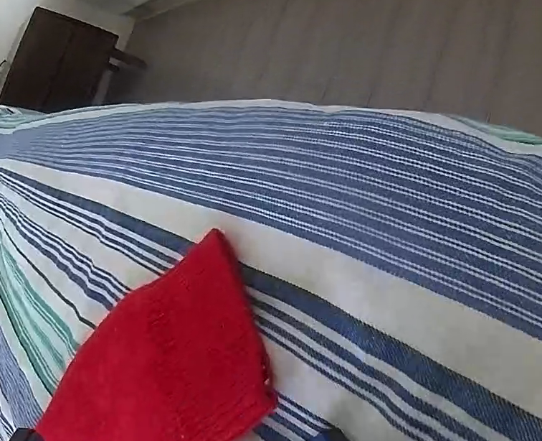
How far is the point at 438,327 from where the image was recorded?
10.2cm

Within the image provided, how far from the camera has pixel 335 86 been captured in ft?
2.68

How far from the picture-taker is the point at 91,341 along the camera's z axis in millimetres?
204

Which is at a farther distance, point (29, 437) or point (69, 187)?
point (69, 187)

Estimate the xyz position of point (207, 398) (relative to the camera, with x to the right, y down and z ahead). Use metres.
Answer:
(-0.021, 0.061, 0.141)

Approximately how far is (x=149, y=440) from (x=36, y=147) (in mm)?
405

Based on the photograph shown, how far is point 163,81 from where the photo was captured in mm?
1348

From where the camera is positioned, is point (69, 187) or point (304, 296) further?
point (69, 187)

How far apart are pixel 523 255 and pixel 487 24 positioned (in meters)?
0.69

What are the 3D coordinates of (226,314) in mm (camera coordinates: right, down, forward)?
(-15, 32, 147)

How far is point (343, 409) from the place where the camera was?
0.11 m

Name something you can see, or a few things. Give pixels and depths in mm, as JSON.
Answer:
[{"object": "dark nightstand", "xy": [61, 55], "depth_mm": 1320}]

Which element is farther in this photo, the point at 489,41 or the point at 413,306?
the point at 489,41

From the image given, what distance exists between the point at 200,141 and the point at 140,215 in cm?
4.9

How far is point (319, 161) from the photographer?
148 millimetres

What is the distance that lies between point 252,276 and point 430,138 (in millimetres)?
75

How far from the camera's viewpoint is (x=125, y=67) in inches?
64.06

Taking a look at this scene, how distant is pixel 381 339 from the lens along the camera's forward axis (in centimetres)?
11.1
